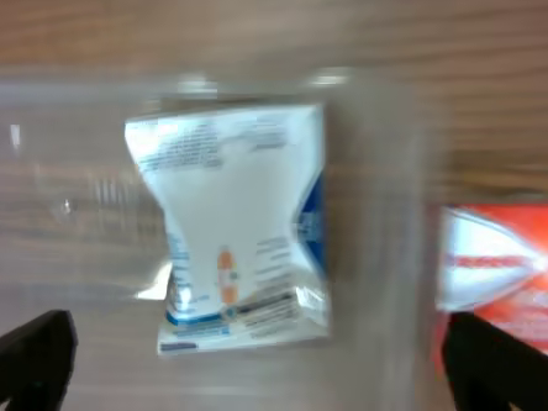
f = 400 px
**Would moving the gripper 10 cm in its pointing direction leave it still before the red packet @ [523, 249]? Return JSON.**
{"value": false}

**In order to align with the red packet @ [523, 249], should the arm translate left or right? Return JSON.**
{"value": "right"}

